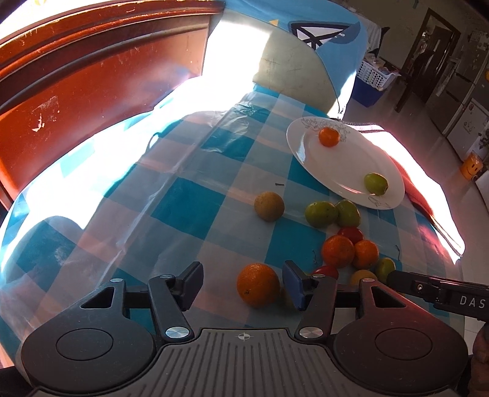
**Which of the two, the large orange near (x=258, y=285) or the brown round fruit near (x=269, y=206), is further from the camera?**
brown round fruit

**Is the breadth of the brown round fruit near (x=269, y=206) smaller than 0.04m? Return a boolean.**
True

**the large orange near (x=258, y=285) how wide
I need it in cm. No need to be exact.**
3

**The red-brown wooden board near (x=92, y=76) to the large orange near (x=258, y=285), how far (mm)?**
269

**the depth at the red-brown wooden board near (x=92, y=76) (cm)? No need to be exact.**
18

